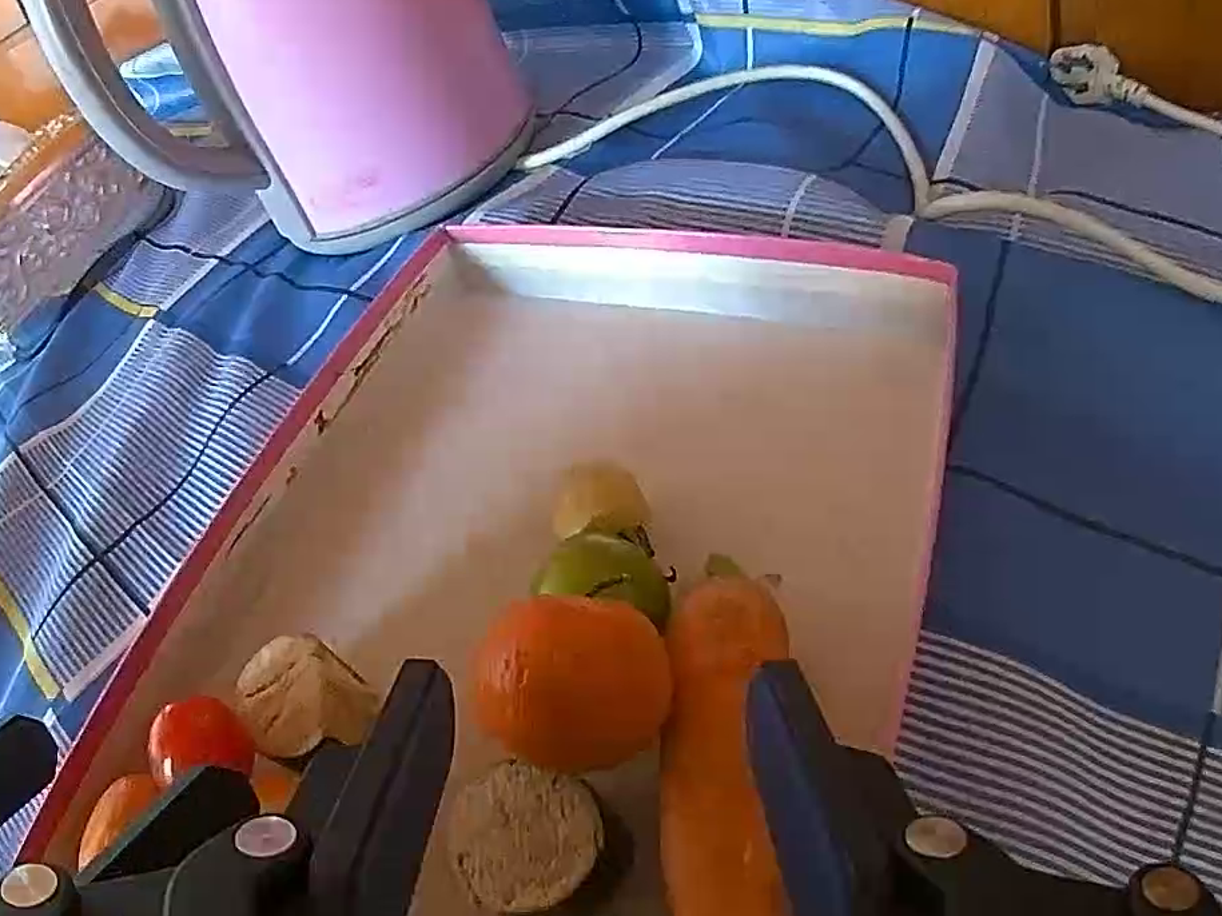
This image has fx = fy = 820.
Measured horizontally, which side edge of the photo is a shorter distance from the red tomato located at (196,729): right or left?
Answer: left
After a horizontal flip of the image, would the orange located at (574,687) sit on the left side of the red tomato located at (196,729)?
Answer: yes
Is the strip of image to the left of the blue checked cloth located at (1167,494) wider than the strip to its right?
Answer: yes
